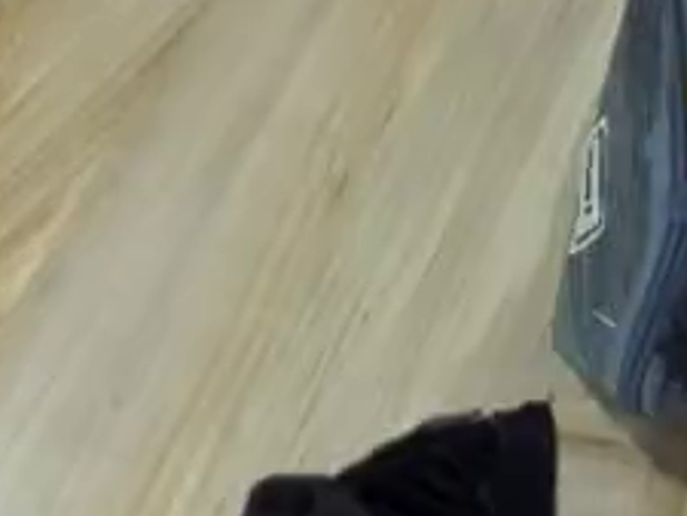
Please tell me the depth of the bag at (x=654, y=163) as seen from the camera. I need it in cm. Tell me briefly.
The depth is 28.2 cm.
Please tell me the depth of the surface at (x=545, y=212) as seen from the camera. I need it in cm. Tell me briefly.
The depth is 36.7 cm.
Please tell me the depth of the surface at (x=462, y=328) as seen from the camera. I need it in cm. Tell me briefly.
The depth is 35.7 cm.
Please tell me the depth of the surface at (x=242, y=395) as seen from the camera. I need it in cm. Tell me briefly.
The depth is 36.5 cm.
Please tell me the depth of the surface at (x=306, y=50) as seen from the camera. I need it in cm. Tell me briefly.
The depth is 41.4 cm.
